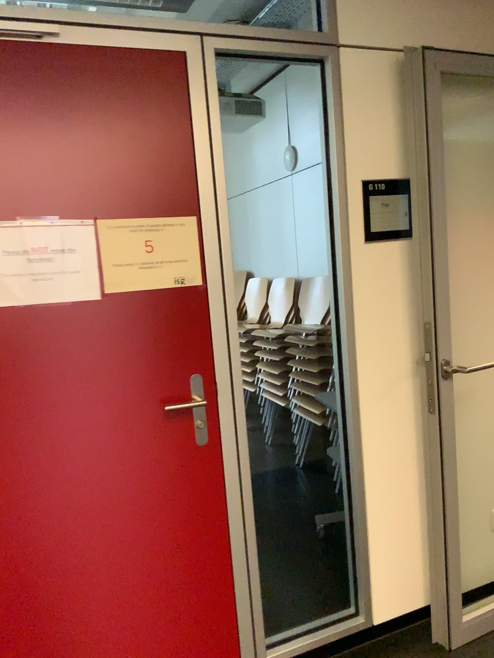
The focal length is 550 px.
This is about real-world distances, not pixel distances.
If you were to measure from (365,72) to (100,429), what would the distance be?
57.4 inches

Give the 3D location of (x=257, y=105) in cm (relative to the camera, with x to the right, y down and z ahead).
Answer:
(8, -158, 398)

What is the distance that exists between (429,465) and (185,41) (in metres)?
1.63

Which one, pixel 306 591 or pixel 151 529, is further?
pixel 306 591

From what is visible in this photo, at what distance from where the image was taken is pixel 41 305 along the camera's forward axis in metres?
1.51

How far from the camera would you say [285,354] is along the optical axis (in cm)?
368

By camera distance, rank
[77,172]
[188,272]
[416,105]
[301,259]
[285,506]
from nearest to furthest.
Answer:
[77,172] → [188,272] → [416,105] → [285,506] → [301,259]

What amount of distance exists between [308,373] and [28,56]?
2505 mm

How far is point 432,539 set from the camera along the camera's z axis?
79.2 inches

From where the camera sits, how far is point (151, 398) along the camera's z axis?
5.42 feet

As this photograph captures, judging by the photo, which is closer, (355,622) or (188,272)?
(188,272)

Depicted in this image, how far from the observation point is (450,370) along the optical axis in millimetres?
1917

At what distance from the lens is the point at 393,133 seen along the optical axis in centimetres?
188

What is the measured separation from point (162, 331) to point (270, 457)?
2.19 m

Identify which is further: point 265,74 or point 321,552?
point 265,74

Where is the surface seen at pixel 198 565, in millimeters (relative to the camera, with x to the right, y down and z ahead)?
(-153, 783, 1753)

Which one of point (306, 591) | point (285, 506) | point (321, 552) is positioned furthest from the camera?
point (285, 506)

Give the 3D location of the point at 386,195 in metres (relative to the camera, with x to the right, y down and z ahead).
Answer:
(0.48, -0.44, 1.88)

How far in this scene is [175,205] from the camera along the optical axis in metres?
1.64

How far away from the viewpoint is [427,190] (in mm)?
1793

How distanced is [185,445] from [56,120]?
1011 mm

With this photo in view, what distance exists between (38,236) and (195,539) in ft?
3.43

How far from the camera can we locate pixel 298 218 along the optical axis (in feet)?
13.4
